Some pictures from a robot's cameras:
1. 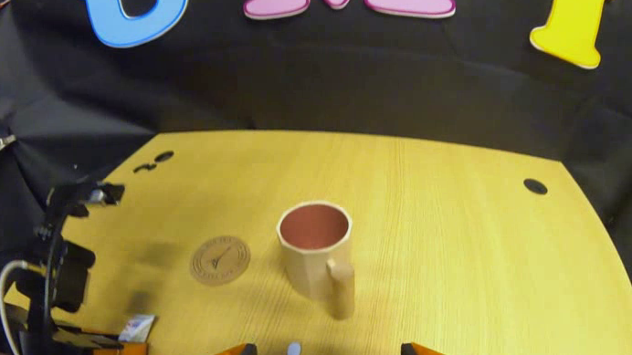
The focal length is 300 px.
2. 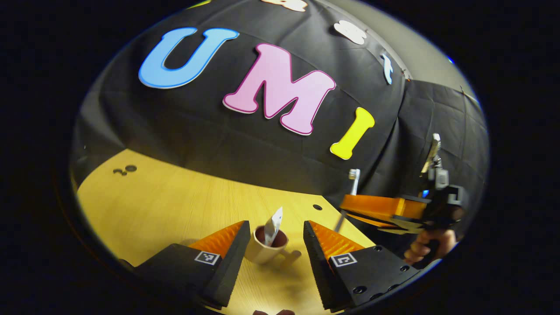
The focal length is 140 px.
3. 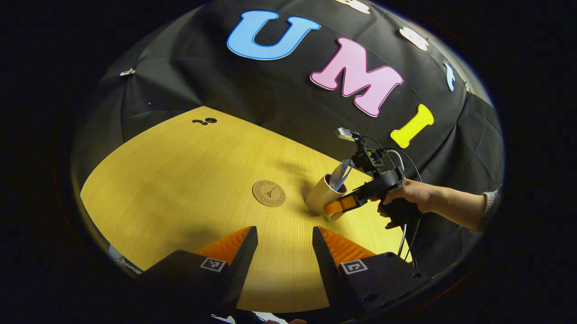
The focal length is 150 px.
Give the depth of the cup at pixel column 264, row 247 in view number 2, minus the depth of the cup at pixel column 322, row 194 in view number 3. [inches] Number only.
-4.7
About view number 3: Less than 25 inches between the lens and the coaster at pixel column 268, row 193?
yes
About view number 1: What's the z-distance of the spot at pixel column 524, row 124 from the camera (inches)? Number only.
20.1
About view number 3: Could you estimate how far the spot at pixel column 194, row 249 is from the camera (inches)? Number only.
6.3
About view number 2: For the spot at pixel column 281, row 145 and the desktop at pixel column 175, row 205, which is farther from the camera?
spot at pixel column 281, row 145
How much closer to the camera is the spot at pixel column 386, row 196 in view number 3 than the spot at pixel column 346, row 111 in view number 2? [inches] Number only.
12.7
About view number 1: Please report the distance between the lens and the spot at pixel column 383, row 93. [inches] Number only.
21.8
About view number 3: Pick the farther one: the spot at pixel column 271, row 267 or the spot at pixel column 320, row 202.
spot at pixel column 320, row 202
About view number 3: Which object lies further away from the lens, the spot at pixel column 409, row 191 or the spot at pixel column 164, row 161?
spot at pixel column 164, row 161
